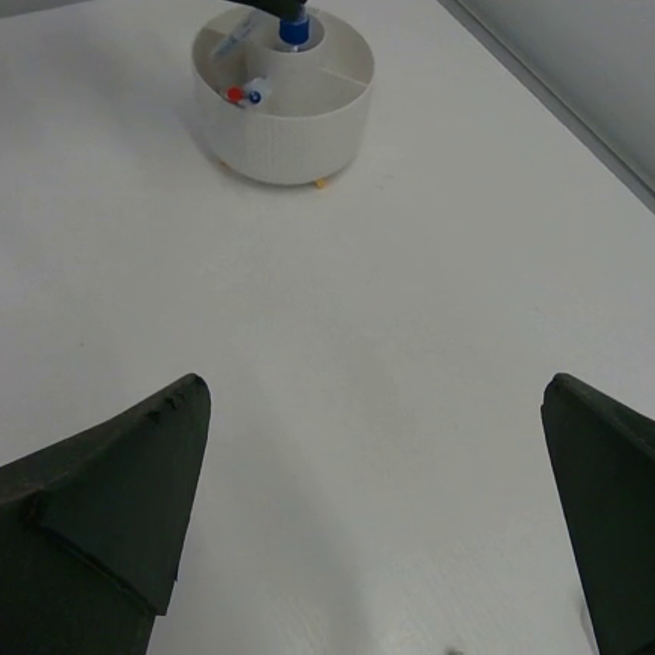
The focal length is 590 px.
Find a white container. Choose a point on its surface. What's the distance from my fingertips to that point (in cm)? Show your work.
Where the fingertips would meet: pixel (375, 390), depth ≈ 14.9 cm
White container: pixel (294, 139), depth ≈ 46.2 cm
Ahead = object depth - fingertip depth = 46.2 - 14.9 = 31.3 cm
Right of the fingertips ≈ -6.8 cm
Down from the fingertips ≈ -14.7 cm
Distance = √(ahead² + right² + down²) = √(31.3² + (-6.8)² + (-14.7)²) = 35.2 cm
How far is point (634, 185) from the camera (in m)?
0.615
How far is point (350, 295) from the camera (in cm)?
47.5
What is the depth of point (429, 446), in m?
0.421
